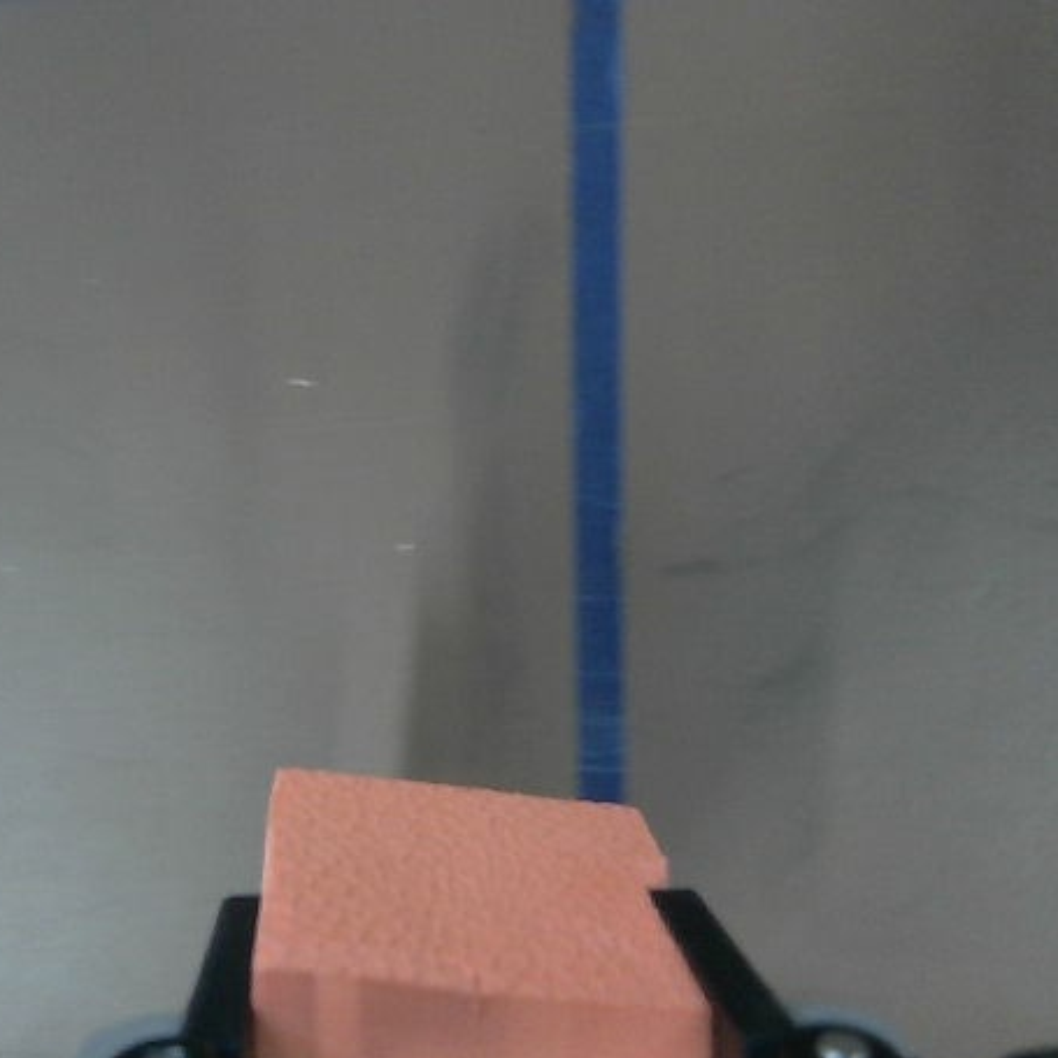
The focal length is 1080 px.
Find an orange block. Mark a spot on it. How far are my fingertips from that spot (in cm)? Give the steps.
Where the fingertips would meet: pixel (459, 950), depth ≈ 16.0 cm
Orange block: pixel (470, 959), depth ≈ 13.2 cm
Ahead = object depth − fingertip depth = 13.2 − 16.0 = -2.8 cm
Right of the fingertips ≈ -0.1 cm
Down from the fingertips ≈ -0.9 cm
Total distance = √(ahead² + right² + down²) = √((-2.8)² + (-0.1)² + (-0.9)²) = 2.9 cm
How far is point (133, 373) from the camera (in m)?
0.22
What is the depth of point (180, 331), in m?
0.22
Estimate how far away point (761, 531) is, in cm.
22.3
